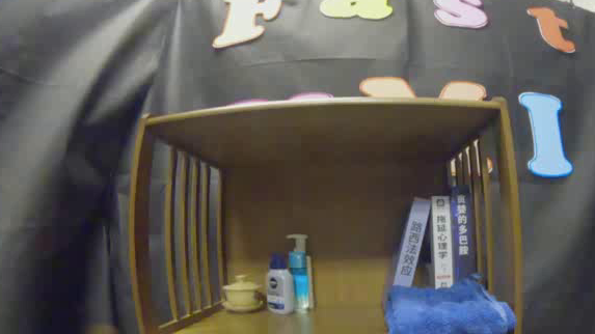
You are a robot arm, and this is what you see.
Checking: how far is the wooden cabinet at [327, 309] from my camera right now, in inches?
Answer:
It's about 25.6 in away.
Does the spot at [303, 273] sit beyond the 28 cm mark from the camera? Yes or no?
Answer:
Yes.
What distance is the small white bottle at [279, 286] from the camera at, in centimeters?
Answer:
The small white bottle at [279, 286] sits about 65.1 cm away.
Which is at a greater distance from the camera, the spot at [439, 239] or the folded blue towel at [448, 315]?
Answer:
The spot at [439, 239] lies farther out.
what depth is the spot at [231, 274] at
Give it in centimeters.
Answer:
About 77.6 cm.
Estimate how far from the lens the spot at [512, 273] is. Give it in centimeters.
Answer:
The camera is 35.2 cm from the spot at [512, 273].
